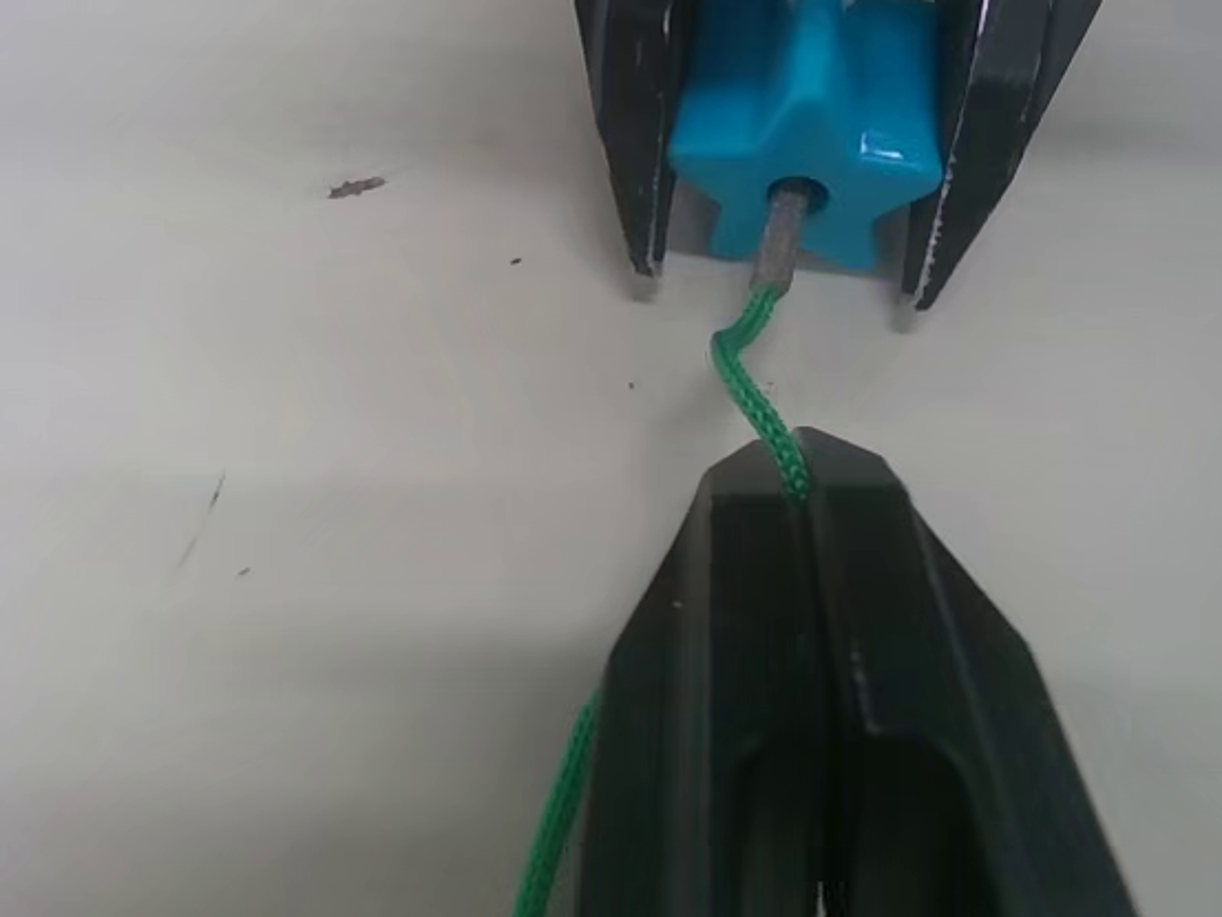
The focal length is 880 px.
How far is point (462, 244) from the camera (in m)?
0.115
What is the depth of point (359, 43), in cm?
13.2
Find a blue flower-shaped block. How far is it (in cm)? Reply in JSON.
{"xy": [812, 76], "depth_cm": 9.4}
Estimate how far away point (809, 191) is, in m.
0.105
